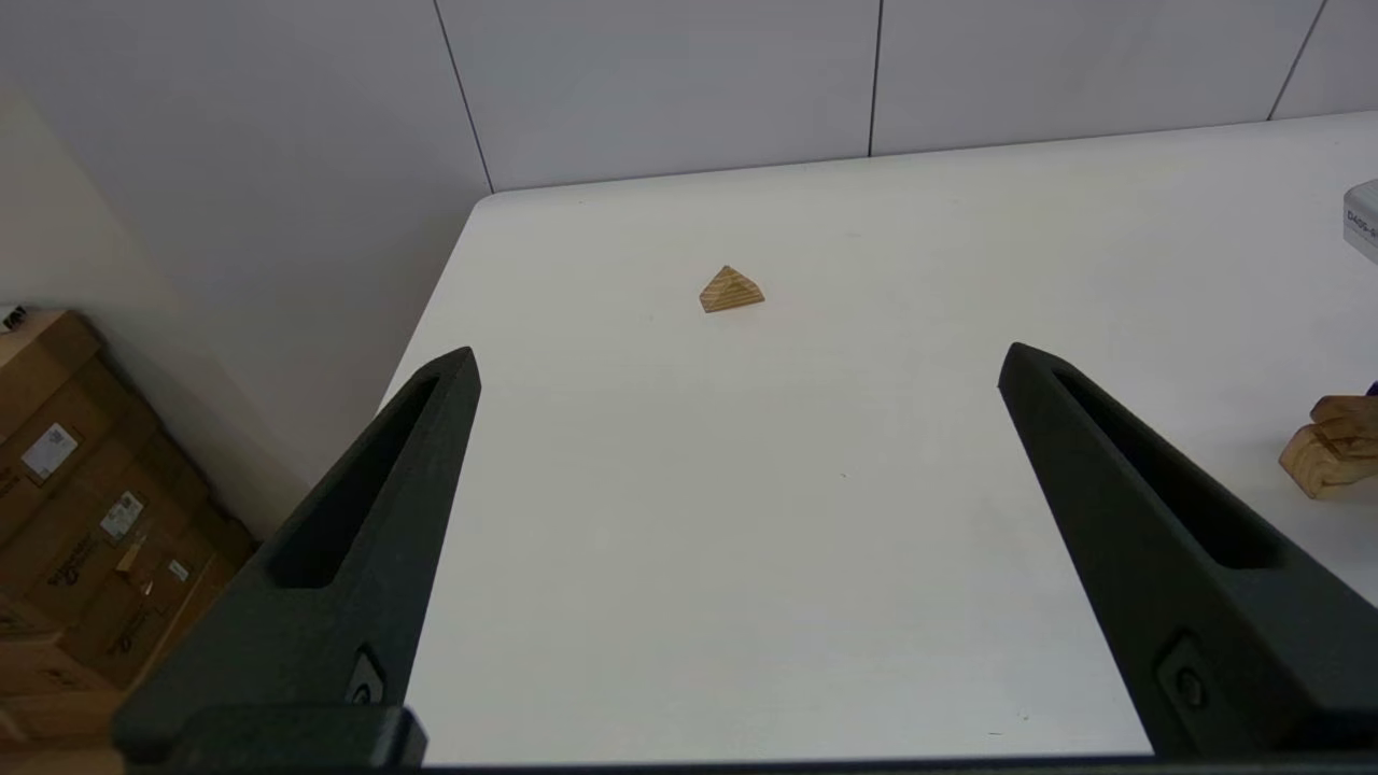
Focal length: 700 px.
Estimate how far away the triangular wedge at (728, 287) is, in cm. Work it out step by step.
Physical size ≈ 4.4 cm
Edge pixels: (699, 293), (754, 282)
Size in the image = √((754 - 699)² + (293 - 282)²) = 56 px
Distance from the camera = focal length × physical size / size in the image = 700 × 4.4 / 56 = 55.0 cm
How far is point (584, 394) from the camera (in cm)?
47.9
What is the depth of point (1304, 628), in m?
0.07
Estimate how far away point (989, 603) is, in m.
0.34
